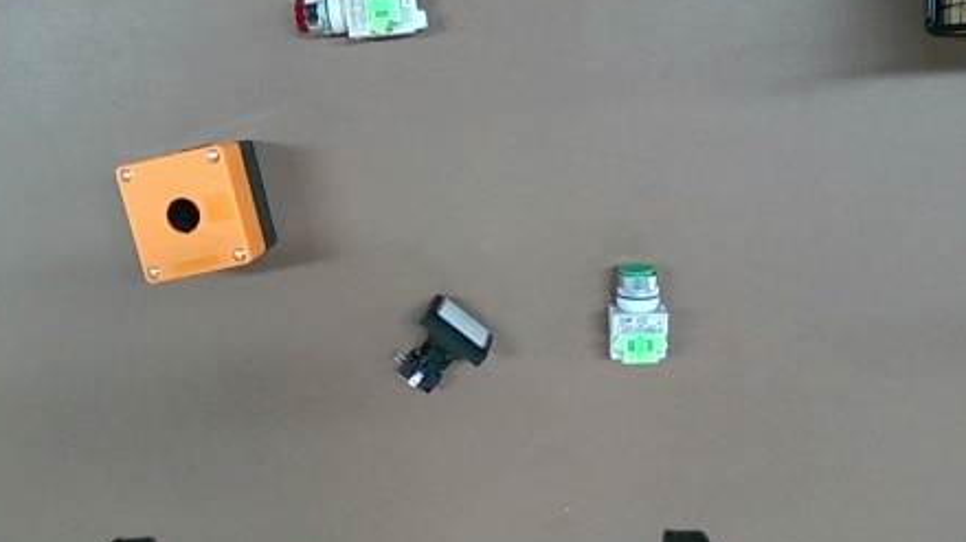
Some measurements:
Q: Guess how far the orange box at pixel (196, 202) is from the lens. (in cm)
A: It's 52.7 cm away.
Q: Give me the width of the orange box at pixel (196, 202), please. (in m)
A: roughly 0.083 m
